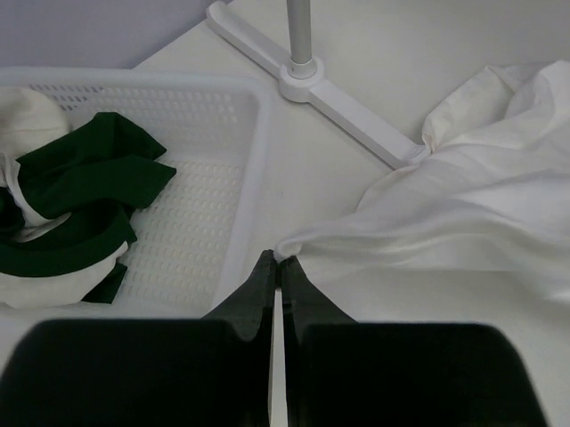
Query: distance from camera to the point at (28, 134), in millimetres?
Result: 369 mm
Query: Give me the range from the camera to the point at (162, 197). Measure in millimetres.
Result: 414 mm
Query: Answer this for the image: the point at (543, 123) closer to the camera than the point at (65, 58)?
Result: Yes
